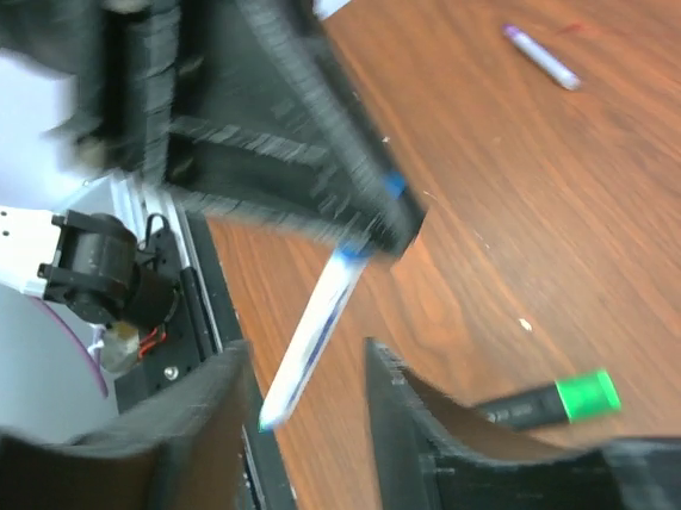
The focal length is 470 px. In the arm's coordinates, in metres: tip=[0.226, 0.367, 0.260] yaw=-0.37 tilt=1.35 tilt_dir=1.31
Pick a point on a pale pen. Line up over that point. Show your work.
Pale pen: at (540, 56)
Spot straight below the gripper: (449, 444)
Error right in the image ≈ 0.129 m
Error up in the image ≈ 0.326 m
Image right, in the arm's axes = (cos(yaw), sin(yaw)) = (cos(-0.37), sin(-0.37)) = (0.932, -0.362)
Image up, in the arm's axes = (-sin(yaw), cos(yaw)) = (0.362, 0.932)
Move = error right · image right + error up · image up = 0.129 · (0.932, -0.362) + 0.326 · (0.362, 0.932) = (0.238, 0.257) m
New position = tip + move = (0.226, 0.367) + (0.238, 0.257) = (0.464, 0.624) m
Distance to move = √(0.238² + 0.257²) = 0.350 m
Lined up before moving (within 0.02 m)? 0.350 ≥ 0.02, so no
